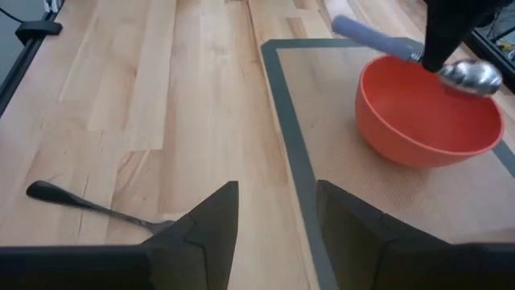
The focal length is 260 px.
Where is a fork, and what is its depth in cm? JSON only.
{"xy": [80, 200], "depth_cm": 26.3}
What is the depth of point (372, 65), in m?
0.307
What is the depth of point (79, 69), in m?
0.373
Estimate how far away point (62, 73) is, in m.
0.365
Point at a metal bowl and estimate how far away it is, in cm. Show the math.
Location: (471, 76)
Edges: (466, 92), (475, 59)
Size in the image = √((475 − 466)² + (92 − 59)²) = 34 px
Real size ≈ 3.3 cm
Distance from the camera = focal length × real size ÷ size in the image = 260 × 3.3 ÷ 34 = 25.2 cm
